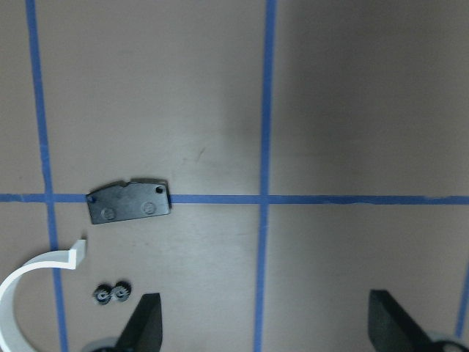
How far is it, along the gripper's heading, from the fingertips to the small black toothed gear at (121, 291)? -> 227 millimetres
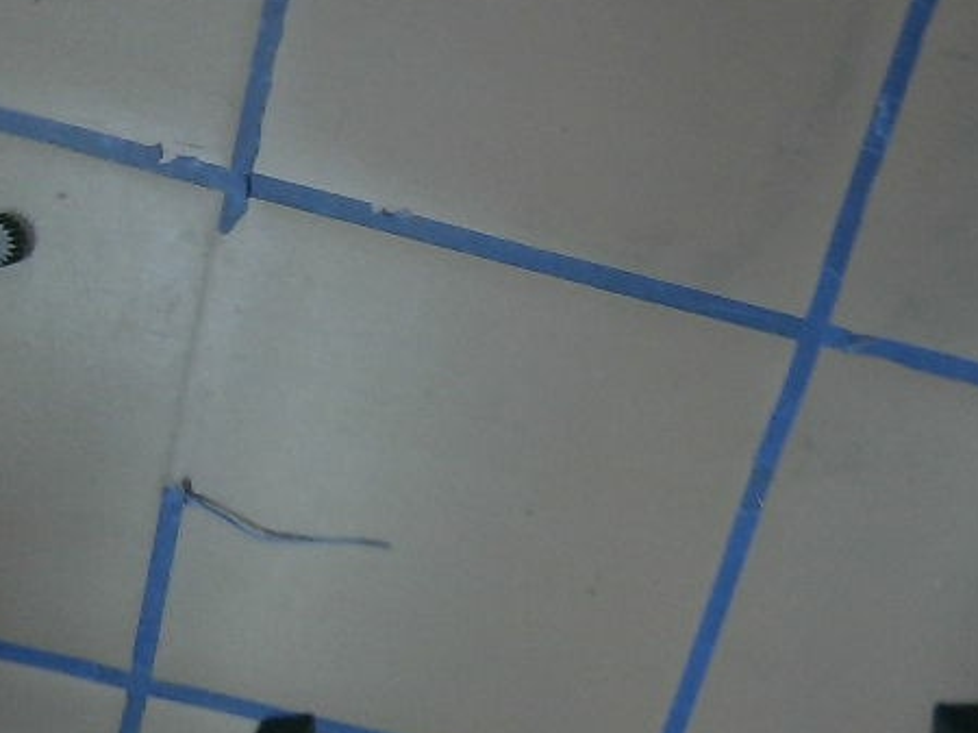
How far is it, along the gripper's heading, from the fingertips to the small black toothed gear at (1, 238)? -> 264 millimetres
